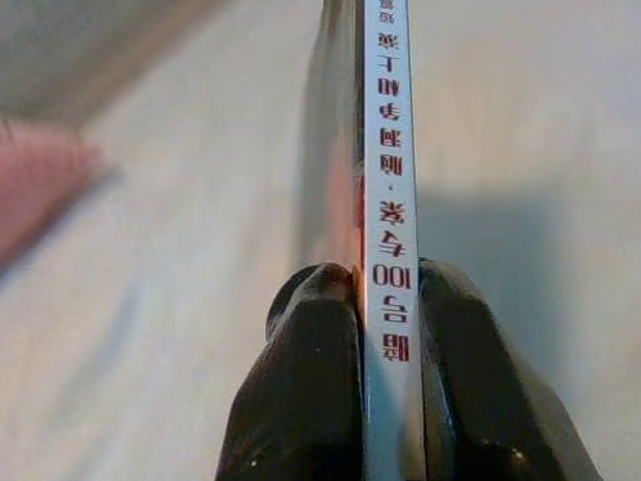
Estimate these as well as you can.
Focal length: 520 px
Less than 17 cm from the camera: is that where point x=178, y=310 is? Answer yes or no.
No
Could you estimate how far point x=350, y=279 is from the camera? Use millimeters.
87 mm
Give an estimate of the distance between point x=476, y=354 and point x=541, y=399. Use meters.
0.01 m
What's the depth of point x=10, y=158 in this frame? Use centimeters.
44 cm
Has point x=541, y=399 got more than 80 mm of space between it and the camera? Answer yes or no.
No
